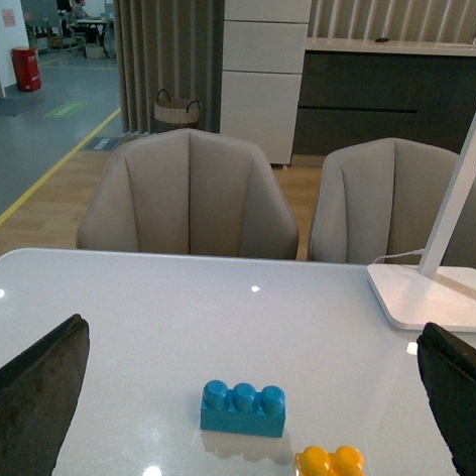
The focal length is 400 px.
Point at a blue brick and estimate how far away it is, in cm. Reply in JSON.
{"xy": [238, 410], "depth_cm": 44.4}
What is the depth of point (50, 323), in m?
0.638
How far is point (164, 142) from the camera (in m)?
0.899
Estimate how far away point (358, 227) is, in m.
0.898
